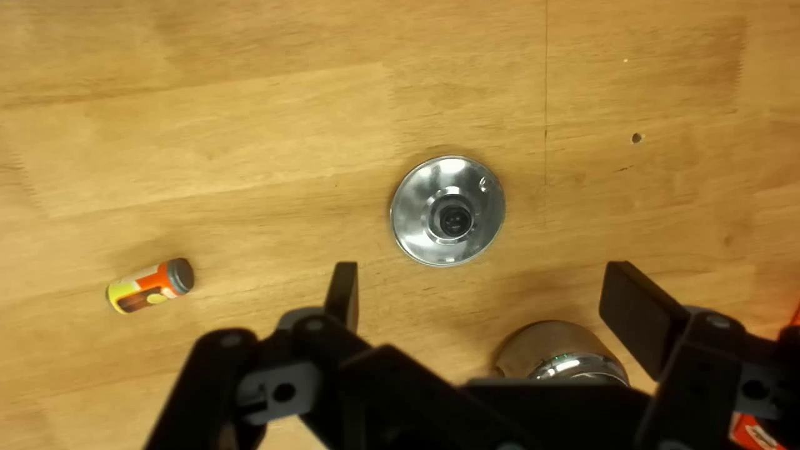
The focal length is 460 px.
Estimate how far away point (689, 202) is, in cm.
41.2
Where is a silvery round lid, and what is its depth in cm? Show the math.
Location: (448, 202)
Edges: (406, 252), (488, 169)
Span in pixels = sqrt((488 - 406)^2 + (252 - 169)^2) = 117 px
Physical span: about 9.6 cm
Distance from the camera = focal length * physical span / span in pixels = 460 * 9.6 / 117 = 37.7 cm
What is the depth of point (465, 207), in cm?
37.6
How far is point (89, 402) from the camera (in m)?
0.411
